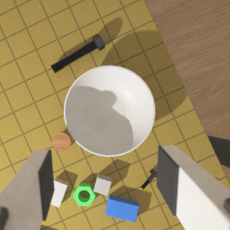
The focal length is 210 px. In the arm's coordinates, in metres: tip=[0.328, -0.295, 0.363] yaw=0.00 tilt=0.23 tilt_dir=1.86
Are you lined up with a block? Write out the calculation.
Block: at (59, 192)
Going straight down, the gripper lands at: (104, 128)
Error right in the image ≈ -0.095 m
Error up in the image ≈ -0.126 m
Image right, in the arm's axes = (cos(yaw), sin(yaw)) = (cos(0.00), sin(0.00)) = (1.000, 0.000)
Image up, in the arm's axes = (-sin(yaw), cos(yaw)) = (0.000, 1.000)
Move = error right × image right + error up × image up = -0.095 × (1.000, 0.000) + (-0.126) × (0.000, 1.000) = (-0.095, -0.126) m
Goal = tip + move = (0.328, -0.295) + (-0.095, -0.126) = (0.233, -0.421) m
Length of the move = √((-0.095)² + (-0.126)²) = 0.158 m
Lined up (within 0.02 m)? 0.158 ≥ 0.02, so no
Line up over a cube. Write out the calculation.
Cube: at (102, 184)
Going straight down, the gripper lands at: (104, 128)
Error right in the image ≈ -0.007 m
Error up in the image ≈ -0.107 m
Image right, in the arm's axes = (cos(yaw), sin(yaw)) = (cos(0.00), sin(0.00)) = (1.000, 0.000)
Image up, in the arm's axes = (-sin(yaw), cos(yaw)) = (0.000, 1.000)
Move = error right × image right + error up × image up = -0.007 × (1.000, 0.000) + (-0.107) × (0.000, 1.000) = (-0.007, -0.107) m
Goal = tip + move = (0.328, -0.295) + (-0.007, -0.107) = (0.321, -0.402) m
Length of the move = √((-0.007)² + (-0.107)²) = 0.107 m
Lined up to begin with (within 0.02 m)? 0.107 ≥ 0.02, so no
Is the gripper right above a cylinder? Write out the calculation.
Cylinder: at (62, 141)
Going straight down, the gripper lands at: (104, 128)
Error right in the image ≈ -0.075 m
Error up in the image ≈ -0.017 m
Image right, in the arm's axes = (cos(yaw), sin(yaw)) = (cos(0.00), sin(0.00)) = (1.000, 0.000)
Image up, in the arm's axes = (-sin(yaw), cos(yaw)) = (0.000, 1.000)
Move = error right × image right + error up × image up = -0.075 × (1.000, 0.000) + (-0.017) × (0.000, 1.000) = (-0.075, -0.017) m
Goal = tip + move = (0.328, -0.295) + (-0.075, -0.017) = (0.253, -0.312) m
Length of the move = √((-0.075)² + (-0.017)²) = 0.077 m
Lined up (within 0.02 m)? 0.077 ≥ 0.02, so no
